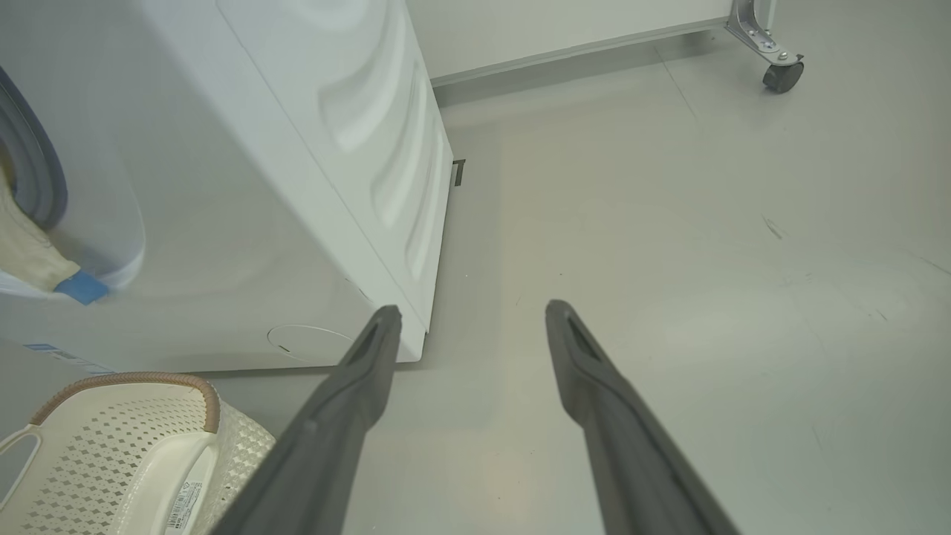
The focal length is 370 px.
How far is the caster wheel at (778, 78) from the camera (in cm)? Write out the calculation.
Physical span ≈ 6.2 cm
Edge pixels: (763, 80), (800, 77)
Apparent span = √((800 − 763)² + (80 − 77)²) = 37 px
Depth = focal length × physical span ÷ apparent span = 370 × 6.2 ÷ 37 = 62.0 cm
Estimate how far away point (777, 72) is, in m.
0.631
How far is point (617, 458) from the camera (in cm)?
6.5
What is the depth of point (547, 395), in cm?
41.8
